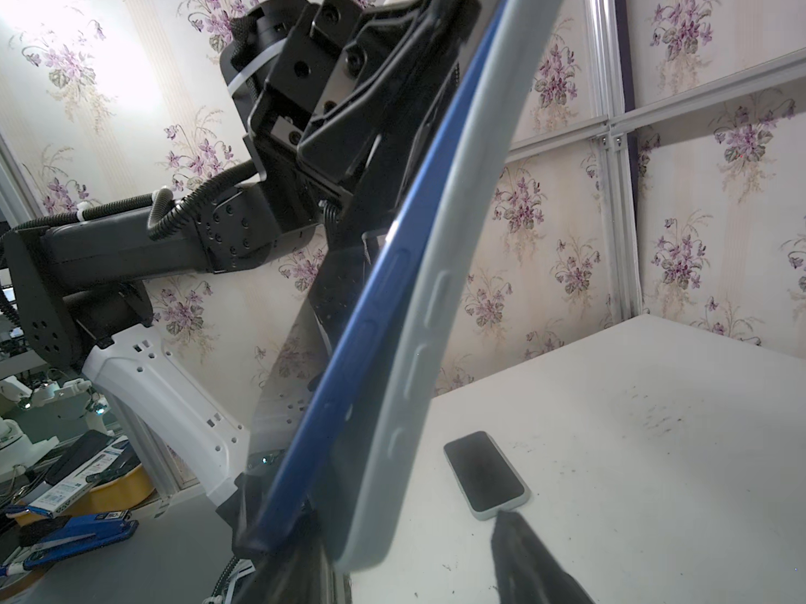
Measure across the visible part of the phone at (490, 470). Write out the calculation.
Actual size: about 7.4 cm
Edges: (459, 486), (508, 462)
Size in pixels = sqrt((508 - 459)^2 + (486 - 462)^2) = 55 px
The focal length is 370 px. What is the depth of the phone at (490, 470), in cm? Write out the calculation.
Distance from the camera = focal length * actual size / size in pixels = 370 * 7.4 / 55 = 49.8 cm
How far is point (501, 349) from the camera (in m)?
0.825
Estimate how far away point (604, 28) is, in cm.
69.0
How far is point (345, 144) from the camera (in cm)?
14.2
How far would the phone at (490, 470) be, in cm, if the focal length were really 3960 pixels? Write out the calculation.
Distance from the camera = focal length * actual size / size in pixels = 3960 * 7.4 / 55 = 532.8 cm
